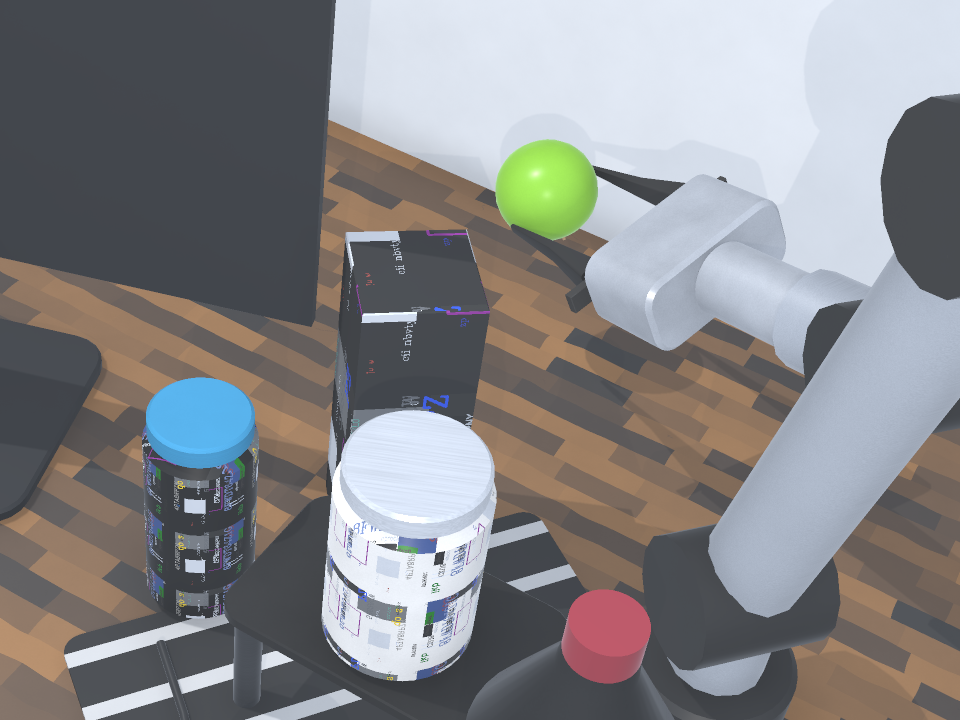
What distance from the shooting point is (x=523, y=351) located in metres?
1.140

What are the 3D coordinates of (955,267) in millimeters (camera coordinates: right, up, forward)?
(174, 34, 582)

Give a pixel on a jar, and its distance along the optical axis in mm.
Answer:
(199, 494), 851 mm

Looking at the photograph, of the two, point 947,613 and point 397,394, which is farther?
point 947,613

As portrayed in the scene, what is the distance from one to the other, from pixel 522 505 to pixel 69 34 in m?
0.414

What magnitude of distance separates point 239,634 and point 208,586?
0.066 m

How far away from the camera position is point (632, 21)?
1123 mm

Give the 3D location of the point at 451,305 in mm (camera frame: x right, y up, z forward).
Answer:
(-15, 29, 843)

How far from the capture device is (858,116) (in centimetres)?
107.7

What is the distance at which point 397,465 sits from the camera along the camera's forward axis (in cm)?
75.6

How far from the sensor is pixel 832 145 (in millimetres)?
1099

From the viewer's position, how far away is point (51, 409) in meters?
1.029

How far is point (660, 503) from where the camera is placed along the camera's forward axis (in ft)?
3.433

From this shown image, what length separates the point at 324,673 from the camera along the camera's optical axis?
82.0 centimetres

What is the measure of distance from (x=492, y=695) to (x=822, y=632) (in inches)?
12.01

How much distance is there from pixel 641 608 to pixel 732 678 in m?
0.329

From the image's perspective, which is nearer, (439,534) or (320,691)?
(439,534)

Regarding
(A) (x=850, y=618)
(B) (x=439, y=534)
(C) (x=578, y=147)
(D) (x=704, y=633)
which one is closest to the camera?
(B) (x=439, y=534)
